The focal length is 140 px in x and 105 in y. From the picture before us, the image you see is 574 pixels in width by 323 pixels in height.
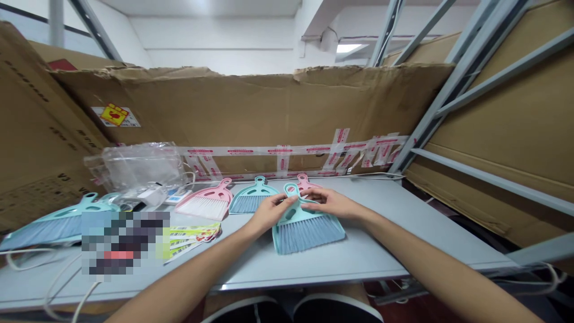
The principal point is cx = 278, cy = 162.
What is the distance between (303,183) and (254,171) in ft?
0.69

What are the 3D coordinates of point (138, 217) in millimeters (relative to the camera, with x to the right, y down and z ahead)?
(-368, 191, 374)

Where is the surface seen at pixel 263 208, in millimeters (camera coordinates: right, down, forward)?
(-36, 145, 340)

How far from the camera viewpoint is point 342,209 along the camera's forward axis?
326 millimetres

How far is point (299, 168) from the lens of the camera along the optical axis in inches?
22.70

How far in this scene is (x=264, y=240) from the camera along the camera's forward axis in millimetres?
352

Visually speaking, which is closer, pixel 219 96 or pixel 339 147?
pixel 219 96

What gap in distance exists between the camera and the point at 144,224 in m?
0.38

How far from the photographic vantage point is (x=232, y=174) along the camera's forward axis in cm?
59.2

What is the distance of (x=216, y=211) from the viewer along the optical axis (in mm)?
444

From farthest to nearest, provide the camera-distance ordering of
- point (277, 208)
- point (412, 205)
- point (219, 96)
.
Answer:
point (412, 205), point (219, 96), point (277, 208)

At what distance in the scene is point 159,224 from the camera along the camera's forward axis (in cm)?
41.2

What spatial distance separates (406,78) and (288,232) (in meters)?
0.60

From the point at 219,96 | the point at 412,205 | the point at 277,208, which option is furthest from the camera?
the point at 412,205

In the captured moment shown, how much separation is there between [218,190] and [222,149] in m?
0.20

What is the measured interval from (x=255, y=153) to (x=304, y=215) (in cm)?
28.8

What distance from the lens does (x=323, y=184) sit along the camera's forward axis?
22.43 inches

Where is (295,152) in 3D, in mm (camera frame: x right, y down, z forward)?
(61, -46, 493)

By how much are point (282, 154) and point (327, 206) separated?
256 millimetres

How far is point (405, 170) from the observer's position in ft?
1.95

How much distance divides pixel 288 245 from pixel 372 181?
0.46 metres

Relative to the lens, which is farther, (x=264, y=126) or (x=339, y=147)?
(x=339, y=147)

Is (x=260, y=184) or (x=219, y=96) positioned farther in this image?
(x=260, y=184)
